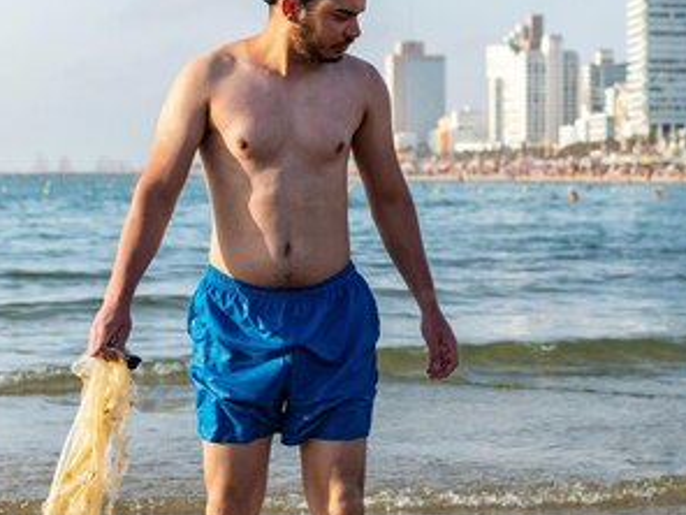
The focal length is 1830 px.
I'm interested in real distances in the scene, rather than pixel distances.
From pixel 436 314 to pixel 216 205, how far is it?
0.70 meters

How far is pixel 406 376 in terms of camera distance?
13.5m

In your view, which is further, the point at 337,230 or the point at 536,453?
the point at 536,453

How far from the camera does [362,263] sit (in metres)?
36.8

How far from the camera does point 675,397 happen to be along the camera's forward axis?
40.4 feet

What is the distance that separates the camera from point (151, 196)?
15.8ft

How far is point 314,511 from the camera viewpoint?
494 cm

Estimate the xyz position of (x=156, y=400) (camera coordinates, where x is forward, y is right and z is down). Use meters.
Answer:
(12.02, -1.21, 0.93)

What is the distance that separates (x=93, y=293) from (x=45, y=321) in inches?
194

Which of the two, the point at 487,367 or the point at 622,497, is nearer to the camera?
the point at 622,497

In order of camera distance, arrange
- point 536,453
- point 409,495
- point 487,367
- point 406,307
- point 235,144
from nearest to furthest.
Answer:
point 235,144, point 409,495, point 536,453, point 487,367, point 406,307

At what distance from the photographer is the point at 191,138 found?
187 inches

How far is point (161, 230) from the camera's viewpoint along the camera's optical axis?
15.9ft

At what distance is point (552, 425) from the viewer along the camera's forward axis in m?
10.7

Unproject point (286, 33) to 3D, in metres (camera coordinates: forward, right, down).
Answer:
(4.73, -0.14, -0.57)

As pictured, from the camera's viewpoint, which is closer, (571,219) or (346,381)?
(346,381)

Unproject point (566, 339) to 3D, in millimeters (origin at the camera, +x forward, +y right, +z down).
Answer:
(17209, 2116, 779)

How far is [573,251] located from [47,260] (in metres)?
12.7

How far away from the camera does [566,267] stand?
34.7 m

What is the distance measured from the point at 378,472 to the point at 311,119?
14.1 ft

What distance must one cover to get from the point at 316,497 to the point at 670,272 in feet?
91.8

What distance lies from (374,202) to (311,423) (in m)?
0.68

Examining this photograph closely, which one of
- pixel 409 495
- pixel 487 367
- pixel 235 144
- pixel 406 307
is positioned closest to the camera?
pixel 235 144
